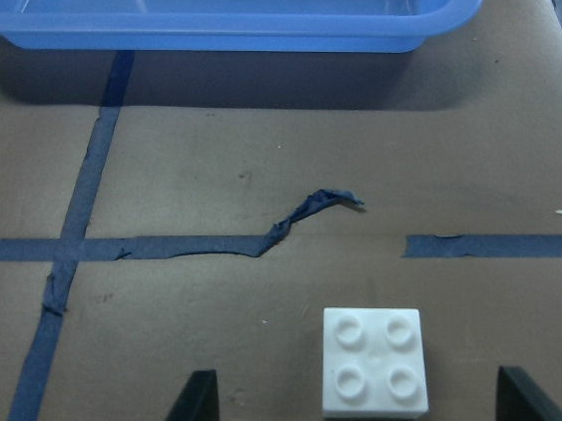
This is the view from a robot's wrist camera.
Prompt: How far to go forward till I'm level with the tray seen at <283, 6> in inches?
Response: 4.7 inches

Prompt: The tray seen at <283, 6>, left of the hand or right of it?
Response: left

